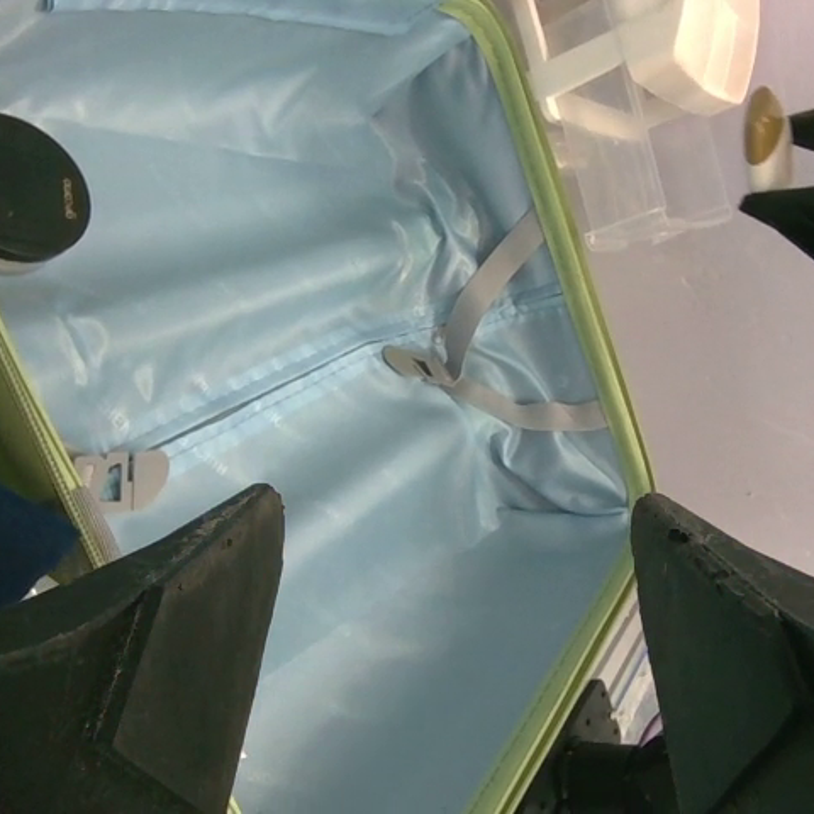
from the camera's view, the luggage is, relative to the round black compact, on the right.
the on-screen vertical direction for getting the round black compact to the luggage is down
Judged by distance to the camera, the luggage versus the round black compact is farther.
